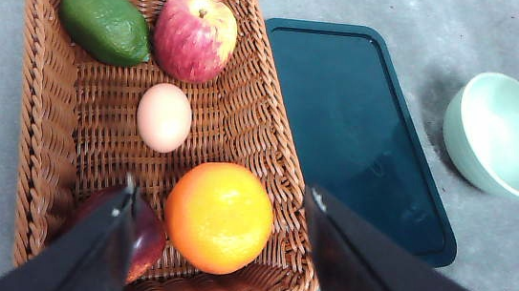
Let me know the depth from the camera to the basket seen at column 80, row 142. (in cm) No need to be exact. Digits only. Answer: 34
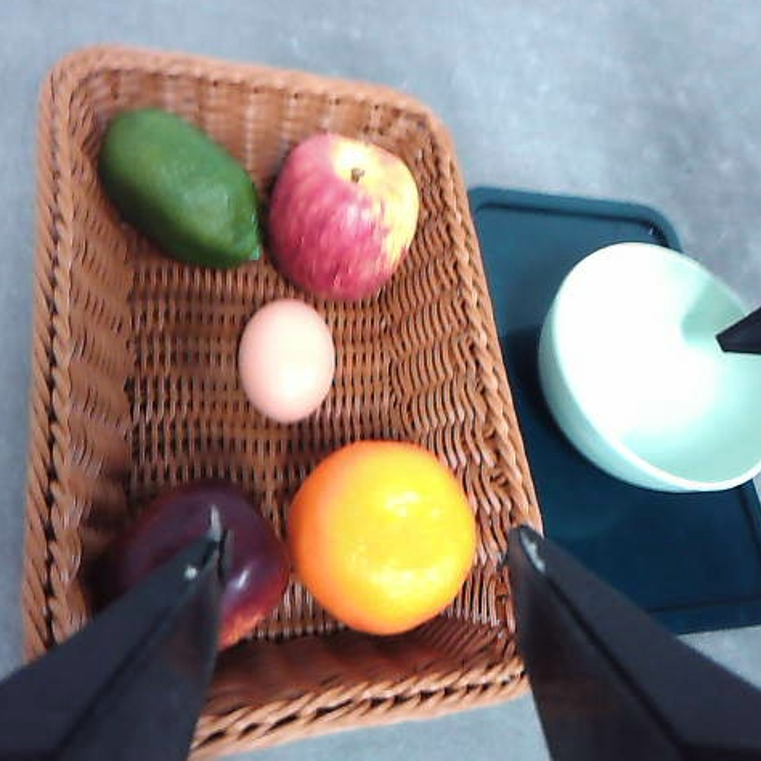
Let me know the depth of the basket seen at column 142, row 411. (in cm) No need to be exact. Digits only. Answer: 33
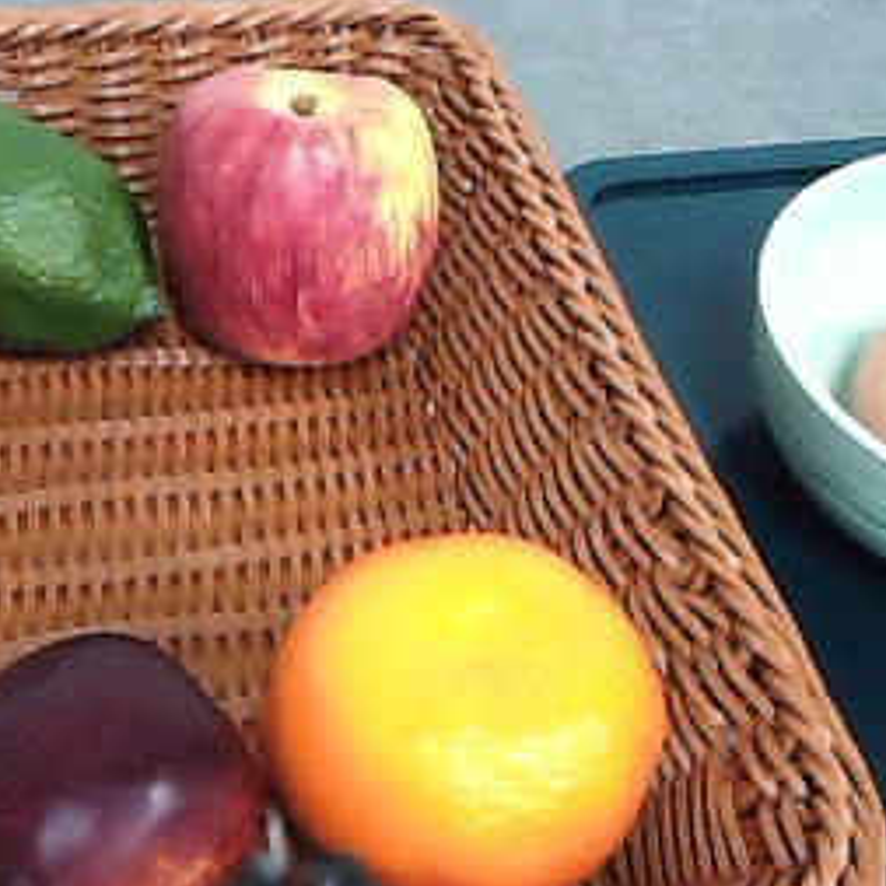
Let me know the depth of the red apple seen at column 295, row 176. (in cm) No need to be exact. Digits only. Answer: 37
